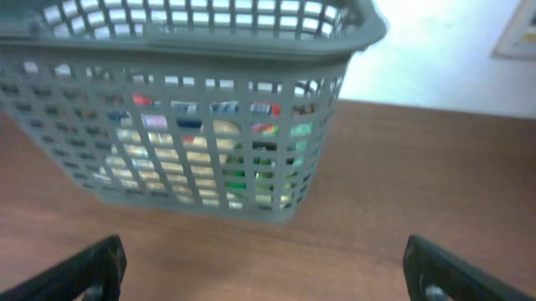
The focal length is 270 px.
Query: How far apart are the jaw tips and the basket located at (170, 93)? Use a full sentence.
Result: The distance from the fingertips to the basket is 18.1 cm.
